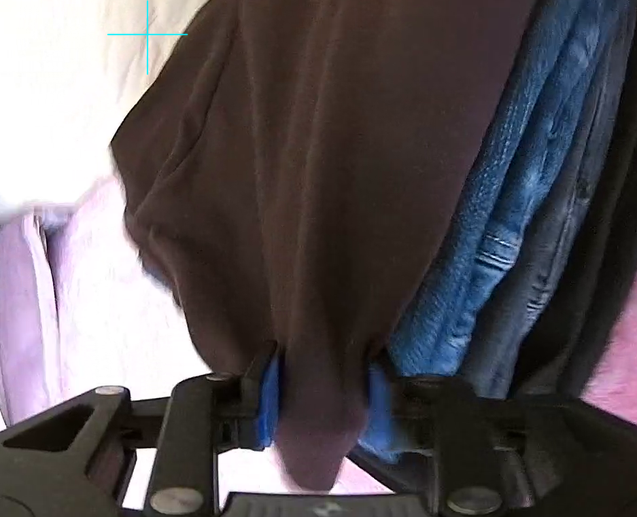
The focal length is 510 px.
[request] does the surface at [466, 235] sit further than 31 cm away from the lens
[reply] no
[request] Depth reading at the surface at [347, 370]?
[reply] about 14 cm
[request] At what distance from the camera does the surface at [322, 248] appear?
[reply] about 14 cm
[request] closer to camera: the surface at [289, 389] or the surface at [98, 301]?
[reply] the surface at [289, 389]
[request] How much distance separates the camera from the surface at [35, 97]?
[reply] about 51 cm
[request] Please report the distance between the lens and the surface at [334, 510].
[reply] about 6 cm
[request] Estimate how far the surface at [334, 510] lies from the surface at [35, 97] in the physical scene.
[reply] about 60 cm
